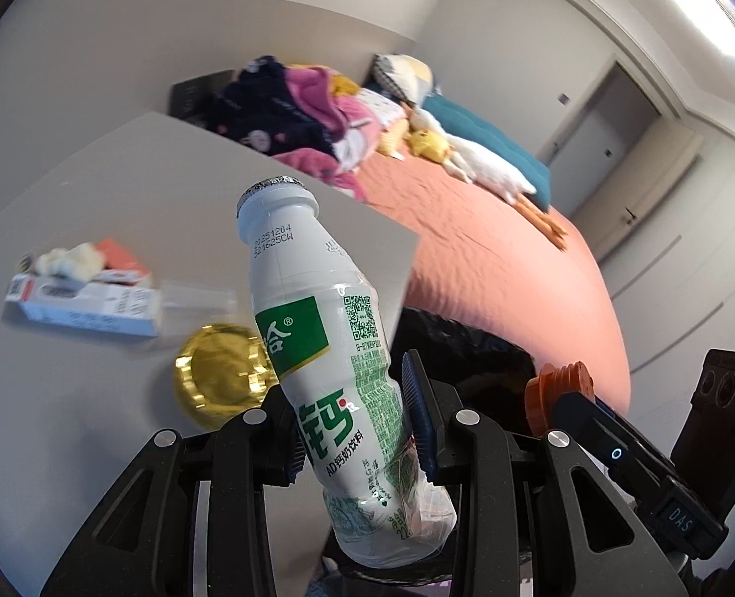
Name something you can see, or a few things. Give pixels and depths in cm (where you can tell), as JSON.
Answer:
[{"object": "gold lid", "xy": [220, 372], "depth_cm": 16.6}, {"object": "crumpled tissue", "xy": [70, 262]}, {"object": "door", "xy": [602, 142]}, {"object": "small carton", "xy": [87, 309]}, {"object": "table", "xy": [92, 421]}, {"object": "white drink bottle", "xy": [323, 343], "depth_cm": 7.4}]

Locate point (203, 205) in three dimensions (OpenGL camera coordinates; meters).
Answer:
(-0.173, 0.098, -0.273)

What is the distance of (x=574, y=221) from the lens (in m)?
2.651

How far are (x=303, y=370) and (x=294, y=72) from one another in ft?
1.859

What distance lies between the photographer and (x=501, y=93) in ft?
6.528

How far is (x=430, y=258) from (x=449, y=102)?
4.679 ft

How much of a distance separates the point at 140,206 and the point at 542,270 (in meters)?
1.342

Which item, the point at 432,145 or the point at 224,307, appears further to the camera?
the point at 432,145

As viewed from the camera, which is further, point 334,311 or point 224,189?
point 224,189

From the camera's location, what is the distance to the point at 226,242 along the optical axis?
0.858ft

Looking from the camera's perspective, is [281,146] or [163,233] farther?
[281,146]

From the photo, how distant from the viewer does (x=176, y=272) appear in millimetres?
222

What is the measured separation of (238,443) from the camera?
0.211 feet

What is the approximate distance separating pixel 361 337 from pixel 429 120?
1572 mm

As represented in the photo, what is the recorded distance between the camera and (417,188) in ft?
3.479

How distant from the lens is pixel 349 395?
7.4 cm

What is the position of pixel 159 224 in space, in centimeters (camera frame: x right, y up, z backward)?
(-20.3, 7.2, -23.8)

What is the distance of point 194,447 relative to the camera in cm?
6.8
